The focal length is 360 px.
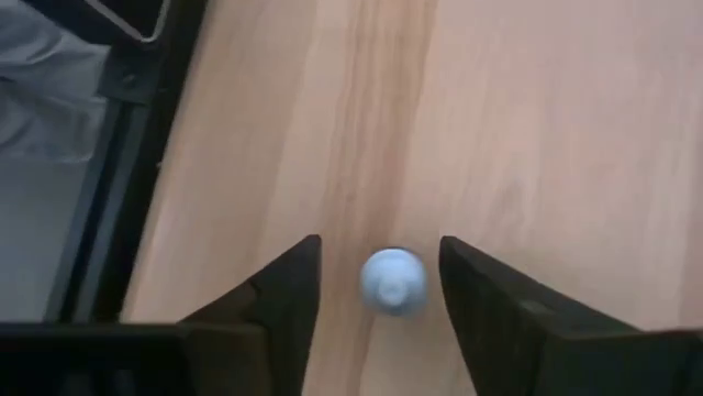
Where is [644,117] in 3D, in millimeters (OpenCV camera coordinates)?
(98, -26, 117)

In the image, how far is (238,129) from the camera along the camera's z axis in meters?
0.13

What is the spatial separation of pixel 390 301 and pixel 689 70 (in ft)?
0.41

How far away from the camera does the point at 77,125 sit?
128mm

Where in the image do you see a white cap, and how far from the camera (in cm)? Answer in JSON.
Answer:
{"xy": [392, 283], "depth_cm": 9.1}

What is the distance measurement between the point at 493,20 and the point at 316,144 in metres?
0.08

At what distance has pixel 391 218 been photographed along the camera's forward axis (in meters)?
0.12

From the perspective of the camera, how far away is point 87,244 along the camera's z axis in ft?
0.40

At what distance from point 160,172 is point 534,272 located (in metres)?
0.14

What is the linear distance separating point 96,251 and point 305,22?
11.2 centimetres

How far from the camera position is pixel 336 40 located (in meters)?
0.13

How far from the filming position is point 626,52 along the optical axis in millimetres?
121

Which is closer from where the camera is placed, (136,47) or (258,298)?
(258,298)

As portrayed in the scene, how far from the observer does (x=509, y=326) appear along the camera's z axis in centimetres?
7.3

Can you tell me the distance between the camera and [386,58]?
13.0 cm

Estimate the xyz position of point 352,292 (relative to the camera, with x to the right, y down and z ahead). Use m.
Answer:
(0.001, 0.032, 0.118)

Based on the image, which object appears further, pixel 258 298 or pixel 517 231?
pixel 517 231

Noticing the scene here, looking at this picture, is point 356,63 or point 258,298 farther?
point 356,63
